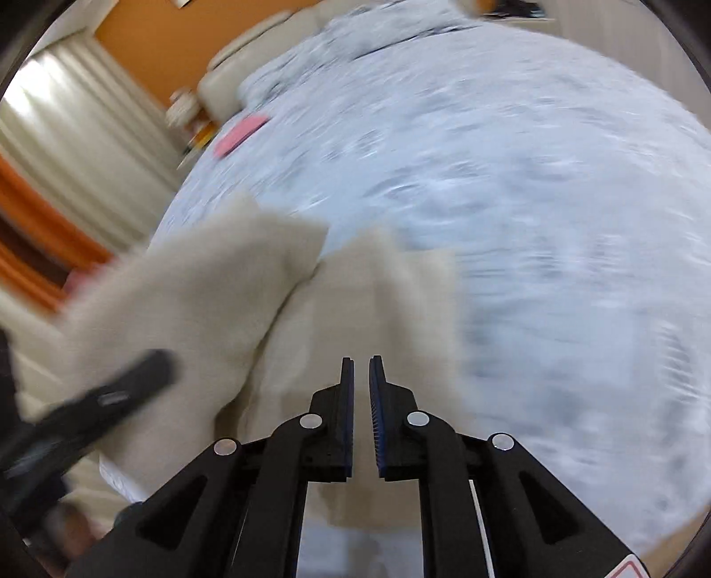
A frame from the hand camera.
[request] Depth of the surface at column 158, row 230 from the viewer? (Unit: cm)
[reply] Looks like 83.1 cm.
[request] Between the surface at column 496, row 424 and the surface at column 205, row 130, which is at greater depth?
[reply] the surface at column 205, row 130
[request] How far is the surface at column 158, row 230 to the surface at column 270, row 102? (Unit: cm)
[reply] Roughly 81.5 cm.
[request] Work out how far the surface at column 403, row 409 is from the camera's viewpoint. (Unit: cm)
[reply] About 8.5 cm.
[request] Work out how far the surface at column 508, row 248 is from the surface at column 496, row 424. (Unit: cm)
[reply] Around 15.3 cm, point to point.
